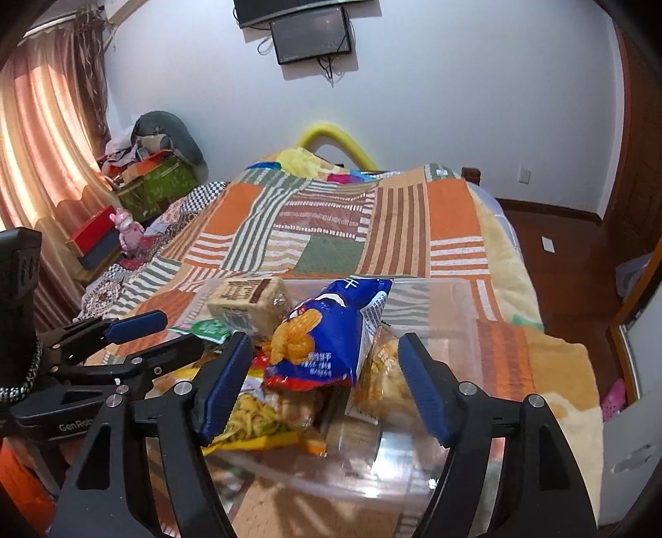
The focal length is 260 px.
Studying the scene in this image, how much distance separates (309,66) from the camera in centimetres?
104.9

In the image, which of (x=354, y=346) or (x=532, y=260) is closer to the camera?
(x=354, y=346)

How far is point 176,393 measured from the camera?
68mm

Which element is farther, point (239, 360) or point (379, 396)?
point (379, 396)

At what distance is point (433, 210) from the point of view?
1.586 ft

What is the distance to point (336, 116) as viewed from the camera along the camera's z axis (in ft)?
4.100

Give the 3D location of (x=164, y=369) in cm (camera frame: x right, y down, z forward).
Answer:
(-9.0, 5.3, 11.7)

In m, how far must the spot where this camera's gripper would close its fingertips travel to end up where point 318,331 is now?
0.013

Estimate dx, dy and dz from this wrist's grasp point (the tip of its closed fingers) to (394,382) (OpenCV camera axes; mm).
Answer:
(41, 27, 9)

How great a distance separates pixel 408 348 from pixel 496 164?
1660 millimetres

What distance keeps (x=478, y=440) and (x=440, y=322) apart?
0.659 feet

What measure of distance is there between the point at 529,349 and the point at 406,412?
0.149 m

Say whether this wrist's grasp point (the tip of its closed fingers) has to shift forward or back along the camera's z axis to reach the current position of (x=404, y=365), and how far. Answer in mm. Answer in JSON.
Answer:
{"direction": "back", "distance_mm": 25}

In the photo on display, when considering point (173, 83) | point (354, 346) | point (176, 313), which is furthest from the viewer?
point (173, 83)

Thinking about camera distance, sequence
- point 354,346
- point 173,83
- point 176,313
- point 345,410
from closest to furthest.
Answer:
1. point 354,346
2. point 345,410
3. point 176,313
4. point 173,83

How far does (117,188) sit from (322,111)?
4.757ft

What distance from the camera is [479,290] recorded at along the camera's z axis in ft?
1.067

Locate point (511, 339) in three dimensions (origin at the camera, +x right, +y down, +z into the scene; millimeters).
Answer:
(178, 61, 190)

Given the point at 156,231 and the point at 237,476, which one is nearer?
the point at 237,476

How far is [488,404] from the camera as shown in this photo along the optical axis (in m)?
0.063

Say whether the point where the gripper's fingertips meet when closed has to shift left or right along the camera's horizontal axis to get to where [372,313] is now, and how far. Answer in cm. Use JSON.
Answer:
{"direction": "right", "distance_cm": 3.1}

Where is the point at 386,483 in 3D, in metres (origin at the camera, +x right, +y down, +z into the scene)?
(0.046, 0.152, 0.136)

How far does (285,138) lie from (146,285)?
4.086 ft

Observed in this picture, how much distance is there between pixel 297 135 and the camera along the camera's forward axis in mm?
1371

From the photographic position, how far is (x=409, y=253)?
0.442m

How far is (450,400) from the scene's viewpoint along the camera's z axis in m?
0.068

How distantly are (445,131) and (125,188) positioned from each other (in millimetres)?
2027
